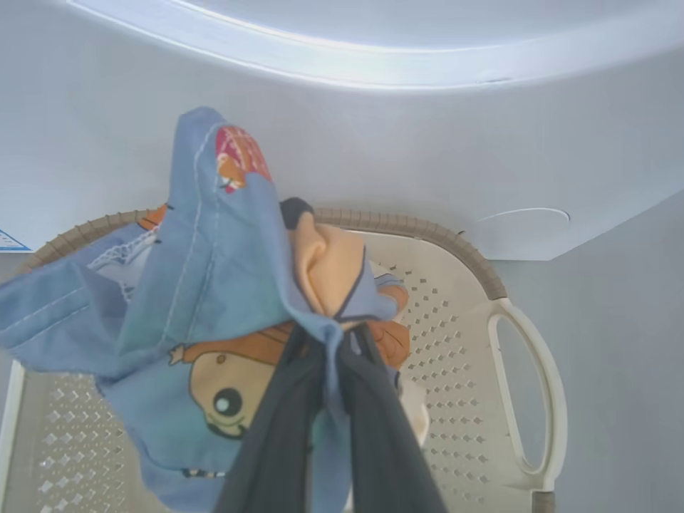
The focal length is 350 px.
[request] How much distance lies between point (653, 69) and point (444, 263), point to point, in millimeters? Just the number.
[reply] 145
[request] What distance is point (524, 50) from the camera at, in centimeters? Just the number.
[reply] 14.8
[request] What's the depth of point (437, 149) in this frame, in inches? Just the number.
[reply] 7.7
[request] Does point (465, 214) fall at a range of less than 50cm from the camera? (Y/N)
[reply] Y
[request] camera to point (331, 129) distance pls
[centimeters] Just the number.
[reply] 17.4
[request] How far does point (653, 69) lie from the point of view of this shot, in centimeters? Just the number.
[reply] 14.8
